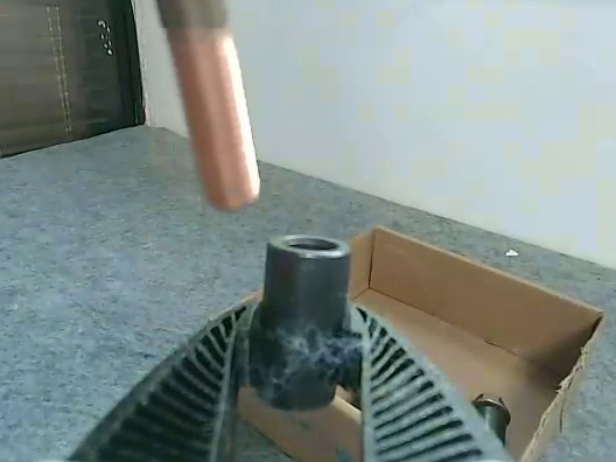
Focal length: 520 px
In terms of distance to the camera, between the sleeve @ column 308, row 285 and the point at column 614, row 264 the larger belongs to the point at column 614, row 264.
Measured from the camera, the point at column 446, row 204 sits behind the point at column 446, row 344 by 170 millimeters.
The point at column 81, row 12 is farther from the camera than the point at column 566, row 123 by 235 millimeters.
The vector from the point at column 566, row 123 to the sleeve @ column 308, row 285 has a length of 375 millimeters.
The z-distance from the camera to the point at column 50, row 236 is 449 millimeters.
